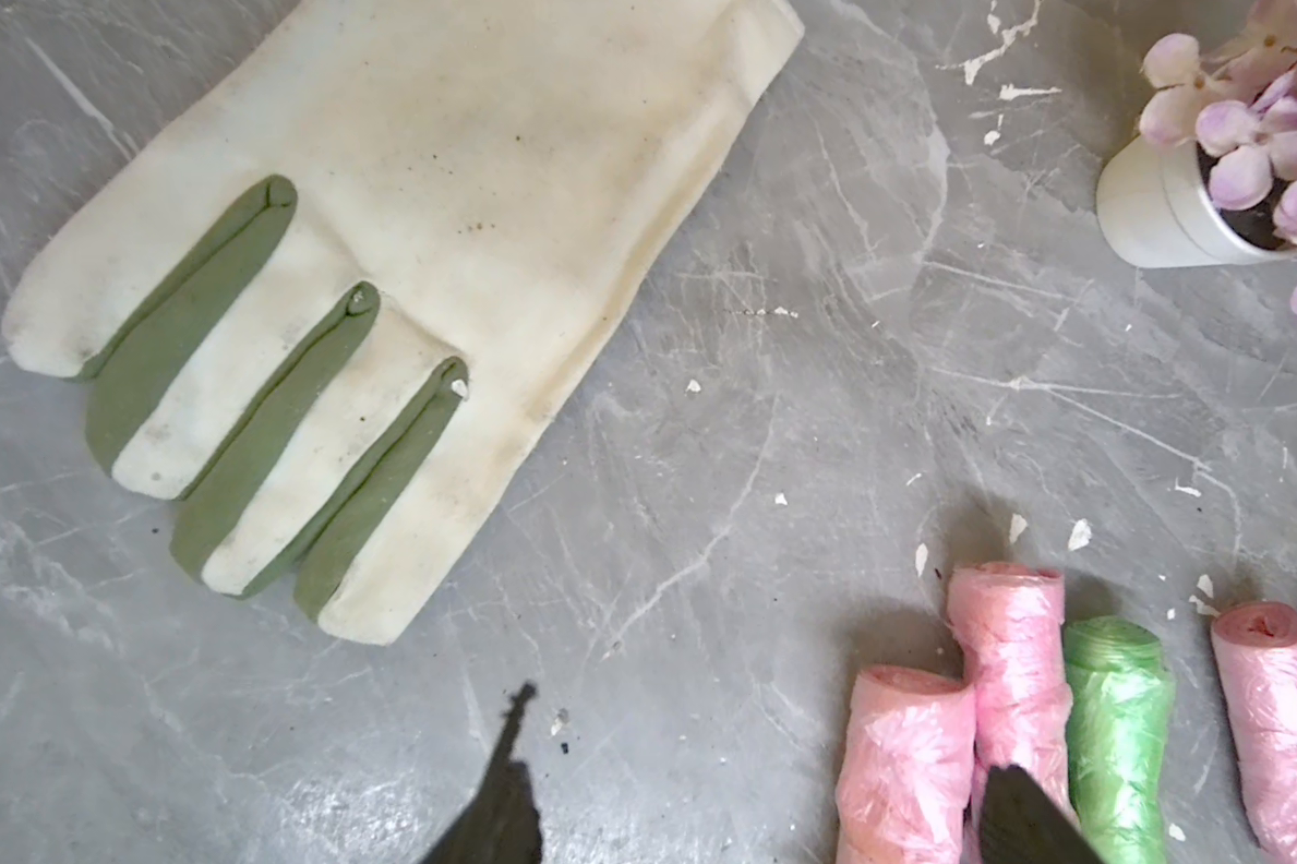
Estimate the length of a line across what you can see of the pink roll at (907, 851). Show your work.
Real size: about 3.9 cm
Edge pixels: (839, 842), (959, 858)
Size in the image = sqrt((959 - 839)^2 + (858 - 842)^2) = 121 px
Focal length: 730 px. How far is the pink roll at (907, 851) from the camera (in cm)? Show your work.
Distance = focal length * real size / size in the image = 730 * 3.9 / 121 = 23.5 cm
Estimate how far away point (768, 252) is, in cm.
27.2
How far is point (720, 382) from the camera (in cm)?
26.4
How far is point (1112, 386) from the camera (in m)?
0.31
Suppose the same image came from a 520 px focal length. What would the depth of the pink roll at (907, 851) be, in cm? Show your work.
Distance = focal length * real size / size in the image = 520 * 3.9 / 121 = 16.8 cm
